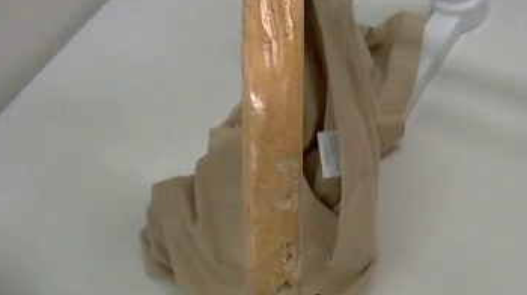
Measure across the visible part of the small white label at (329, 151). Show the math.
Actual size ~ 3.0 cm
Endpoints: (327, 132), (332, 177)
Size in the image = sqrt((332 - 327)**2 + (177 - 132)**2) = 45 px
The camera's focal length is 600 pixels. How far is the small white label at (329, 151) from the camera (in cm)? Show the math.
Distance = focal length * actual size / size in the image = 600 * 3.0 / 45 = 40.0 cm
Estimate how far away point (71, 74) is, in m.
0.783
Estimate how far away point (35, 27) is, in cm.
80.8
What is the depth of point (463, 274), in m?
0.469
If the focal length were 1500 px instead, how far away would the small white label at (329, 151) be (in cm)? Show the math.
Distance = focal length * actual size / size in the image = 1500 * 3.0 / 45 = 100.0 cm
